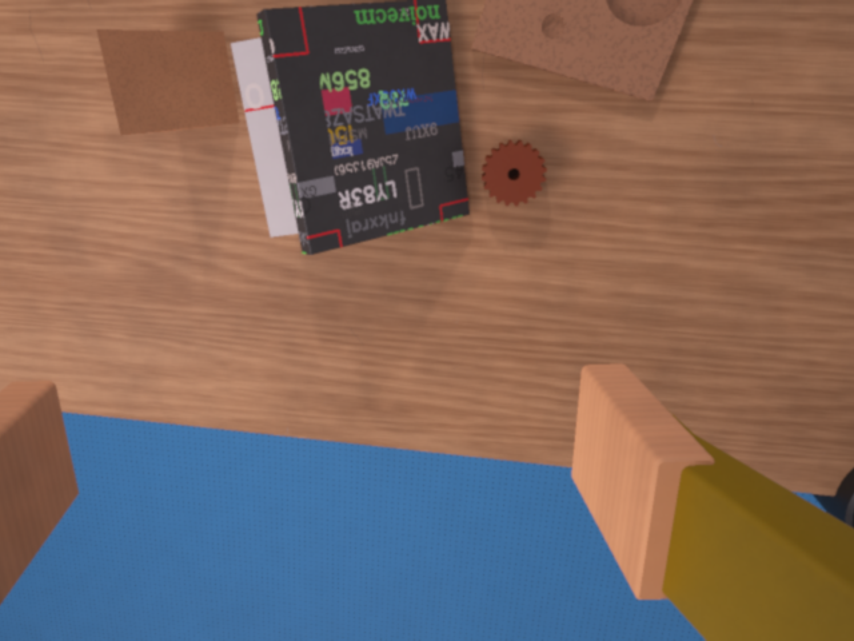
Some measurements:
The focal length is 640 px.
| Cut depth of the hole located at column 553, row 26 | 0.003m |
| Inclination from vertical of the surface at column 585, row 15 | 90° |
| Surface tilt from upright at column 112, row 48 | 32° |
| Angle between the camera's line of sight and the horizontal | 71° |
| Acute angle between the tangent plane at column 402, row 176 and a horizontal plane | 40° |
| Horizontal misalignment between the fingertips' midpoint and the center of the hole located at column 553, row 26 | 0.127m |
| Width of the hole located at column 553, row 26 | 0.014m |
